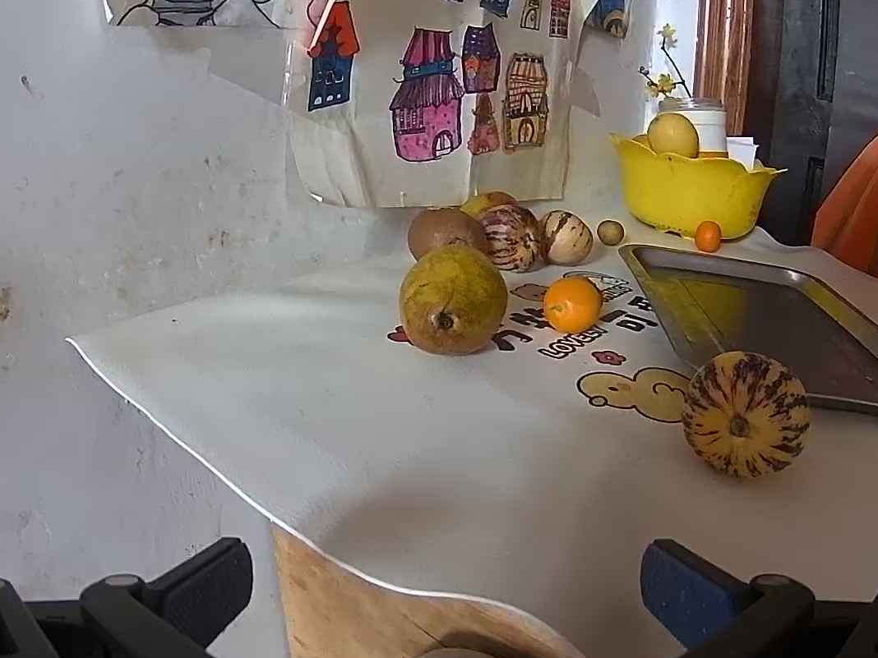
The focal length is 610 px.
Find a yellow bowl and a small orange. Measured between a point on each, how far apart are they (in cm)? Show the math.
Yellow bowl: at (671, 191), depth ≈ 60.8 cm
Small orange: at (570, 303), depth ≈ 34.0 cm
Difference in the image plane ≈ 24.5 cm
Depth difference = 60.8 − 34.0 = 26.8 cm
Total distance = √(difference in the image plane² + depth difference²) = √(24.5² + 26.8²) = 36.3 cm
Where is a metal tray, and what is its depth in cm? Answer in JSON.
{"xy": [712, 303], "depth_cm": 43.9}
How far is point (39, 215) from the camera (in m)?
0.269
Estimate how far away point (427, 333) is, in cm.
28.4
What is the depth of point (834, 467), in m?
0.237
